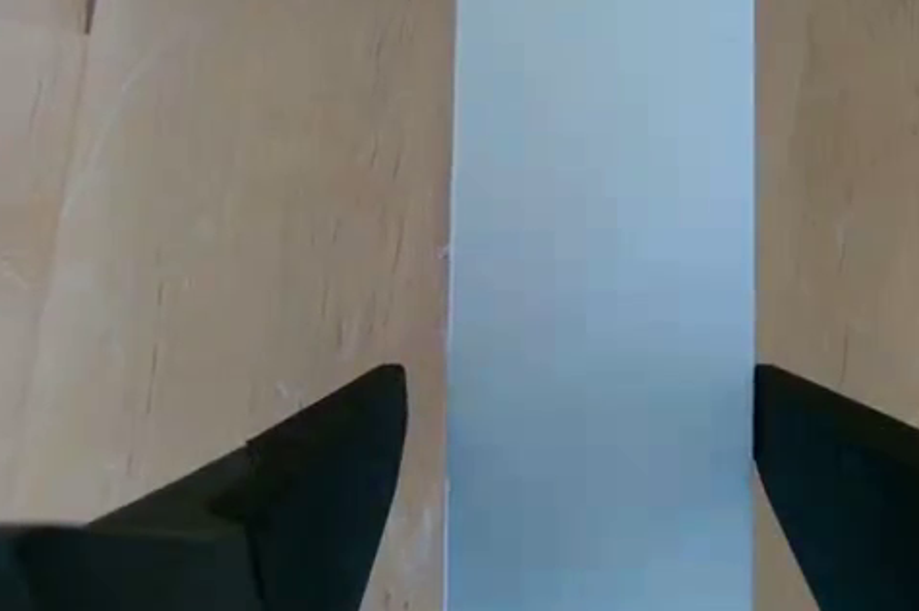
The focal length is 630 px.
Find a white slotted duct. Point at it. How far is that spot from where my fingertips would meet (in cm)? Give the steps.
Where the fingertips would meet: at (579, 407), depth ~ 10.9 cm
White slotted duct: at (604, 298), depth ~ 10.1 cm
Forward = object depth - fingertip depth = 10.1 - 10.9 = -0.8 cm
Right of the fingertips ~ 0.3 cm
Down from the fingertips ~ -1.9 cm
Total distance = sqrt(forward**2 + right**2 + down**2) = sqrt((-0.8)**2 + 0.3**2 + (-1.9)**2) = 2.1 cm
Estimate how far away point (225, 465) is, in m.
0.070
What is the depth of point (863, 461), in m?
0.077
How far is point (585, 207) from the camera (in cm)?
10.3
